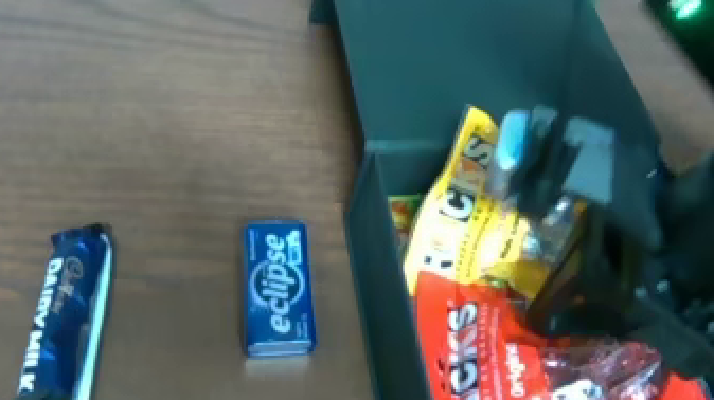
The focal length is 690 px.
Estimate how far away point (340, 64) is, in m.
0.535
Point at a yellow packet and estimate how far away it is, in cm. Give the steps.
Pixel: (465, 246)
Opposite edges: (476, 279), (479, 110)
Size in the image = √((479 - 476)² + (279 - 110)²) = 169 px
Real size ≈ 9.8 cm
Depth = focal length × real size / size in the image = 690 × 9.8 / 169 = 40.0 cm
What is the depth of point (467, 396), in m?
0.354
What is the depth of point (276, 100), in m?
0.500
